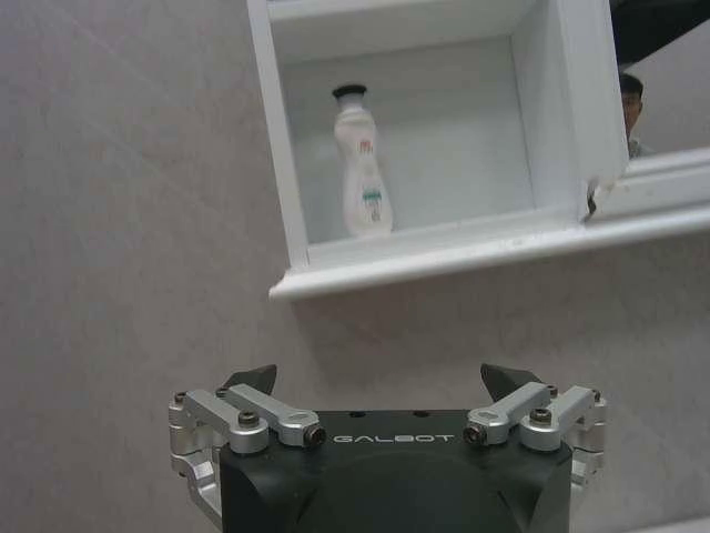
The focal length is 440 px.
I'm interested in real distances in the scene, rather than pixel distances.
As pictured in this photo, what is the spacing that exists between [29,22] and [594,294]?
55.5 cm

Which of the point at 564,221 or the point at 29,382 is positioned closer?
the point at 564,221

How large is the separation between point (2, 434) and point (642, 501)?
596 millimetres

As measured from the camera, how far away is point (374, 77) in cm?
38.7

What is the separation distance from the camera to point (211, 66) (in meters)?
0.384

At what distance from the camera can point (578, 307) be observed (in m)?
0.403

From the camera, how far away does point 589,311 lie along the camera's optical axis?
404 mm

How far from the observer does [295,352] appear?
396mm

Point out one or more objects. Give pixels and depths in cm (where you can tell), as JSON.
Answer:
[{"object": "dark cap", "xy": [350, 90]}, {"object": "cabinet", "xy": [444, 261], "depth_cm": 30.7}]

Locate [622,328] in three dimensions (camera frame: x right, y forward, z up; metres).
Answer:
(0.248, 0.408, -0.051)

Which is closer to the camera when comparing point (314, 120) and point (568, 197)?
point (568, 197)

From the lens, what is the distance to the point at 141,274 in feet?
1.277

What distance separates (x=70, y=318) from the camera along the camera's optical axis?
1.274ft

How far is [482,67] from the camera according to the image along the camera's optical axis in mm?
391

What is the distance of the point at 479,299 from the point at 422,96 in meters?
0.190

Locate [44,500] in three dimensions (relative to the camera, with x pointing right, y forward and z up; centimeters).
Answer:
(-28.5, 39.6, -20.6)

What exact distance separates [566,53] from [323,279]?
0.241 m
